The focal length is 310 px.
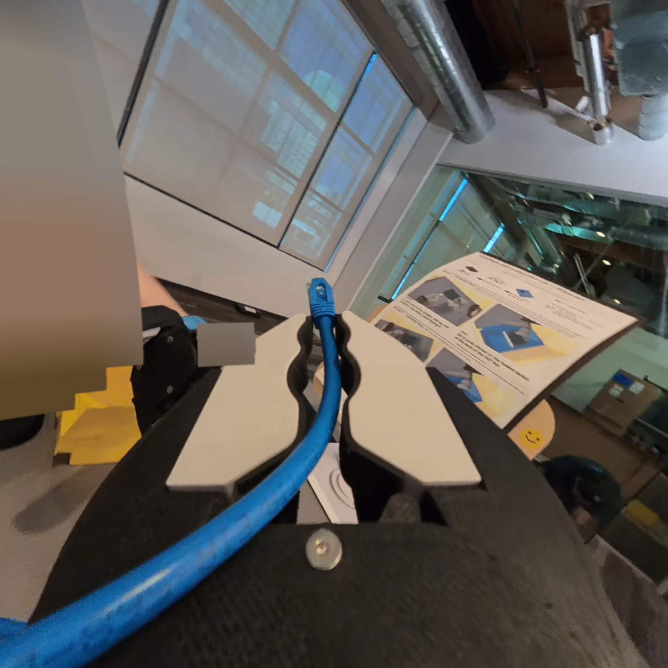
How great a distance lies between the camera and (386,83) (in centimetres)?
310.1

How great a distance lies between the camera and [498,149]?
9.735 feet

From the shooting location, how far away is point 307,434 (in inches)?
3.10

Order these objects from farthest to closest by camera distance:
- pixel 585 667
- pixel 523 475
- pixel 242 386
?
1. pixel 242 386
2. pixel 523 475
3. pixel 585 667

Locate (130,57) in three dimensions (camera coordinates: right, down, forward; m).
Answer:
(-1.382, -1.862, 2.058)

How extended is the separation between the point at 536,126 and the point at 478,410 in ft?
12.069

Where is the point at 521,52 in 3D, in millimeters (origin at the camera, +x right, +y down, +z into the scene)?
(1723, -2592, 2903)

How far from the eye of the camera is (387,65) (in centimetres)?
296.5

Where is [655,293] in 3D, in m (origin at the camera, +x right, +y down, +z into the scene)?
(5.078, -0.636, 5.023)

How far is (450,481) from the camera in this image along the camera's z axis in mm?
65

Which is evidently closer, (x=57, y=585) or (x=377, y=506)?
(x=57, y=585)

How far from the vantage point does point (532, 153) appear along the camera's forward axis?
2.737m

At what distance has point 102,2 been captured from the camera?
188.1cm

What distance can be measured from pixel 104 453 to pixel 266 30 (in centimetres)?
321.6

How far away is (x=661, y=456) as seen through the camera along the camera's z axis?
12.668 ft

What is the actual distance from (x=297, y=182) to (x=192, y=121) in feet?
3.424

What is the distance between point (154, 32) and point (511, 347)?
2.999 m

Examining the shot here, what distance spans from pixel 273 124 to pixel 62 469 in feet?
10.290

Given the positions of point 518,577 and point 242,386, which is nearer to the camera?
point 518,577

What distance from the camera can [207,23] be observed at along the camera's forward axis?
218.7cm

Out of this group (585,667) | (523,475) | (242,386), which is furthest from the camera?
(242,386)

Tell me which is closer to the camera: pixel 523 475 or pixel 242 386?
pixel 523 475
